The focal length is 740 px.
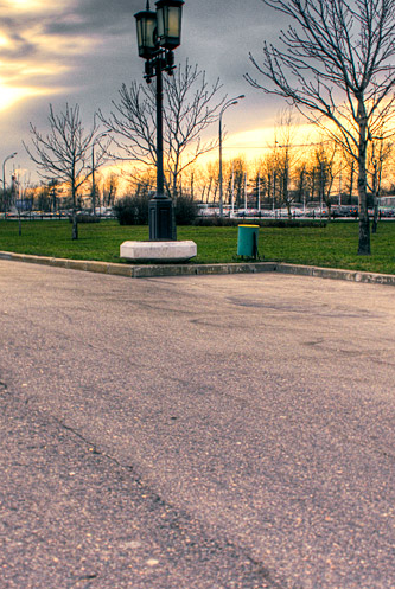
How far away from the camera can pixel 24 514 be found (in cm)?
299

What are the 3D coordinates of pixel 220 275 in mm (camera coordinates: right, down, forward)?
(434, -362, 14428)

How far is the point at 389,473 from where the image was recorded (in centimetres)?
353

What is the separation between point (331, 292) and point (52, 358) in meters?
6.16

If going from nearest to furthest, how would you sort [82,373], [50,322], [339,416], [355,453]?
1. [355,453]
2. [339,416]
3. [82,373]
4. [50,322]

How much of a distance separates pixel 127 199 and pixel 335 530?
5856 cm

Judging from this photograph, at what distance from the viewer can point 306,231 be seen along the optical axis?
41.1 m

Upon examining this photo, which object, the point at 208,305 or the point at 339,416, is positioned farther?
the point at 208,305

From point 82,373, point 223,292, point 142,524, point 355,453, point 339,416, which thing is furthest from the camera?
point 223,292

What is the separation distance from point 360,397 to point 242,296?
5.76m

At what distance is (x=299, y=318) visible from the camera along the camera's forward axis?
8.60 meters

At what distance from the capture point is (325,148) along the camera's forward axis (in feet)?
222

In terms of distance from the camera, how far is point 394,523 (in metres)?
2.96

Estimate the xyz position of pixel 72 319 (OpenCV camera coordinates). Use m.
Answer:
(-1.39, 0.28, 8.28)

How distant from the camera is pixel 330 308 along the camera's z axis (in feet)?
30.9

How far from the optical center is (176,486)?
3.31 meters

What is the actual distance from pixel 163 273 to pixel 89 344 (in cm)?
770

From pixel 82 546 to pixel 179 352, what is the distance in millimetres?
3754

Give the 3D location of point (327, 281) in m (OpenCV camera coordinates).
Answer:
(2.27, -0.22, 13.05)

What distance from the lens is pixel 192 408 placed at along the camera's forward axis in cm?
465

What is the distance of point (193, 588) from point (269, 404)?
7.85 feet

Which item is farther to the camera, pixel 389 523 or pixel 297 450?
pixel 297 450

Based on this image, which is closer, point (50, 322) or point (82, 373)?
point (82, 373)
